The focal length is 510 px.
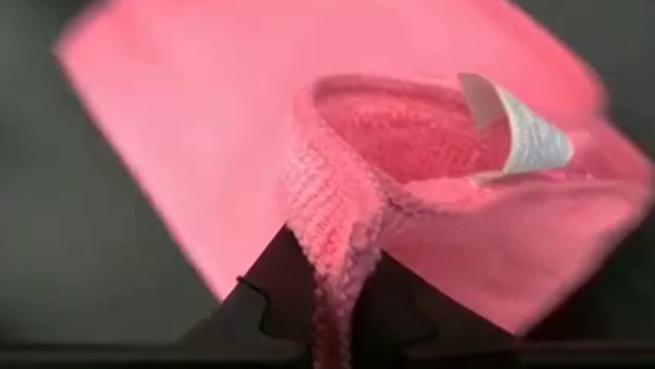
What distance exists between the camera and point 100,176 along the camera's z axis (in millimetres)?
228

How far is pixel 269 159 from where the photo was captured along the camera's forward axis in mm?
190

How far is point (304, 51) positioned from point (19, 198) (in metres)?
0.175

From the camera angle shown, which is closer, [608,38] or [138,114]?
[608,38]

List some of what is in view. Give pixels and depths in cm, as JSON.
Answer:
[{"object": "white label", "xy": [514, 127], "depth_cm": 13.7}]

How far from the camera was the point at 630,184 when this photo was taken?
5.95 inches

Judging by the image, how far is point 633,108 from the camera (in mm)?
152

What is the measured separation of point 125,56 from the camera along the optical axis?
0.214 meters

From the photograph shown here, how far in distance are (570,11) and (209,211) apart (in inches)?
5.58

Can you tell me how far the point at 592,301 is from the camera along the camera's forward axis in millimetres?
161

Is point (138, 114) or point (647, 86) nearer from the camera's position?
point (647, 86)

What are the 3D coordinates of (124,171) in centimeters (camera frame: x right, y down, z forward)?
(-9.2, -0.6, 22.2)

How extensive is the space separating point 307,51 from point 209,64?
0.139 ft

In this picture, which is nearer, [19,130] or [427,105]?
[427,105]

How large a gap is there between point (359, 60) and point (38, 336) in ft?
0.708

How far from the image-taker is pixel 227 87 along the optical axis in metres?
0.195

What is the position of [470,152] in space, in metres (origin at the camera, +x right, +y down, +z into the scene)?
(0.039, -0.009, 0.149)

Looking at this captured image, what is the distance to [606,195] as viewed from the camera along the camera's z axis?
5.83 inches
